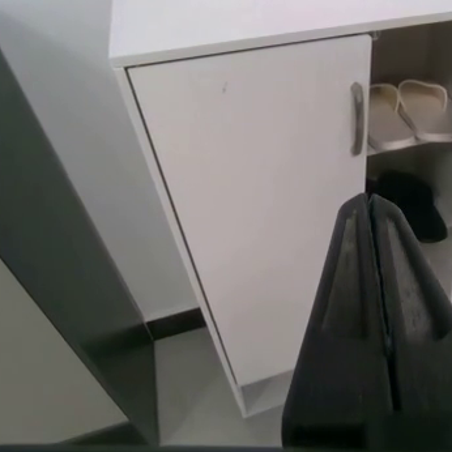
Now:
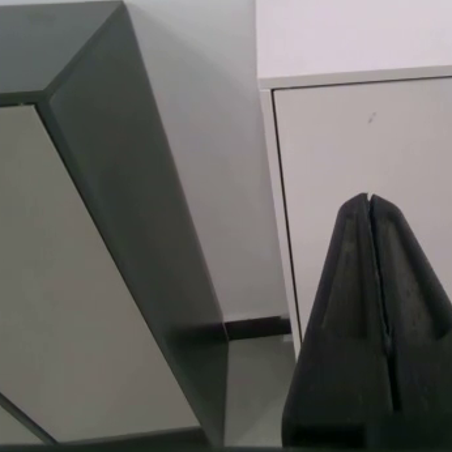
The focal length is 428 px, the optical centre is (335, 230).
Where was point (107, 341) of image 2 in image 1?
[9, 343]
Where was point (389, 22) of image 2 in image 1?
[236, 4]
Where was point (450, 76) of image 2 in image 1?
[286, 44]
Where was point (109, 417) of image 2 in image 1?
[27, 428]
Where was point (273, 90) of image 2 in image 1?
[127, 68]
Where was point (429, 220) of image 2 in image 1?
[301, 177]
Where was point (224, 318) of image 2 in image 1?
[144, 318]
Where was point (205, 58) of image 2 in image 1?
[74, 56]
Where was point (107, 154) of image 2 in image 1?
out of view
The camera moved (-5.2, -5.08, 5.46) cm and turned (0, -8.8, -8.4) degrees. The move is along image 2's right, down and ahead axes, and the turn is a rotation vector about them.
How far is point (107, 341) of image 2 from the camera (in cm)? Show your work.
In image 1: (9, 343)
Lens distortion: small
Corrected for the turn = (9, 343) rotated by (0, 8.8, 8.4) degrees = (91, 292)
Shift in y = 292 - 341 = -49 px
Pixels from centre = 292 - 230 = 62 px
Depth = (focal length * move down - pixels from centre * move ahead) / shift = (428 * (-5.08) - 62 * 5.46) / (-49) = (-2174.24 - 338.52) / (-49) = -2512.76 / (-49) = 51.3 cm
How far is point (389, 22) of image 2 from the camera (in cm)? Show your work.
In image 1: (236, 4)
Lens distortion: small
Corrected for the turn = (236, 4) rotated by (0, 8.8, 8.4) degrees = (336, 1)
Shift in x = 336 - 389 = -53 px
Pixels from centre = 336 - 335 = 1 px
Depth = (focal length * move right - pixels from centre * move ahead) / shift = (428 * (-5.2) - 1 * 5.46) / (-53) = (-2225.6 - 5.46) / (-53) = -2231.06 / (-53) = 42.1 cm
